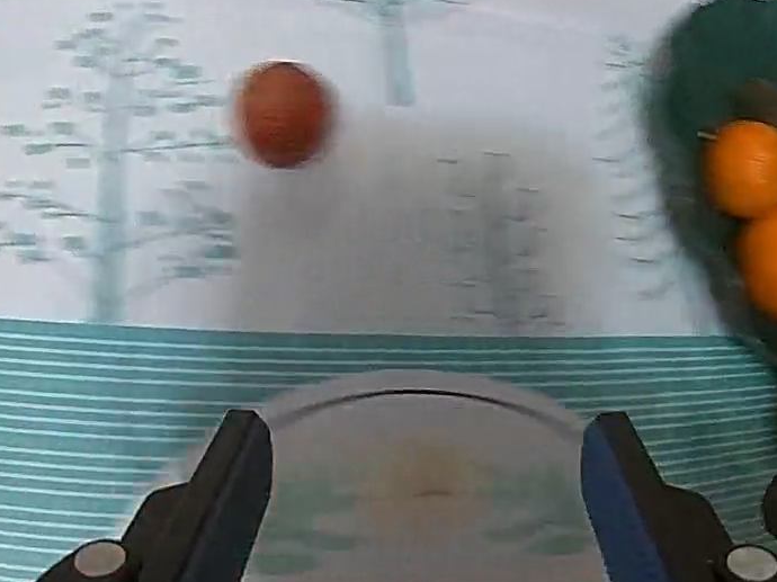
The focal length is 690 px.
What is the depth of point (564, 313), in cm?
23.3
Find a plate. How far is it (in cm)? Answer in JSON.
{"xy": [737, 41], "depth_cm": 30.7}
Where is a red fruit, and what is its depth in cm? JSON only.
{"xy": [280, 107], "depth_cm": 20.5}
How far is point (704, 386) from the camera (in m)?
0.24
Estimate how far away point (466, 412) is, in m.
0.21
